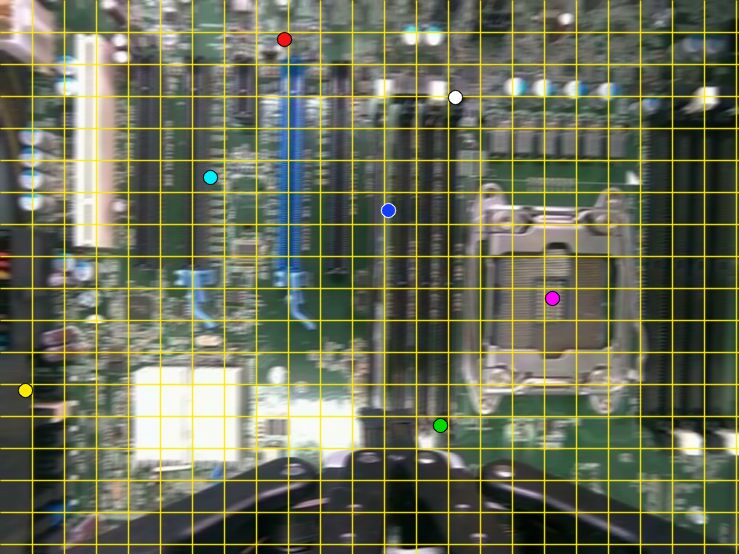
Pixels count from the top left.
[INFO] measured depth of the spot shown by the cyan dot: 7.8 in
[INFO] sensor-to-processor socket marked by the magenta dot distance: 8.0 in
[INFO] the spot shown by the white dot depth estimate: 7.2 in
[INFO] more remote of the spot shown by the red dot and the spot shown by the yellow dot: the spot shown by the red dot
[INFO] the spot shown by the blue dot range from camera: 7.9 in
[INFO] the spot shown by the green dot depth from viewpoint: 7.9 in
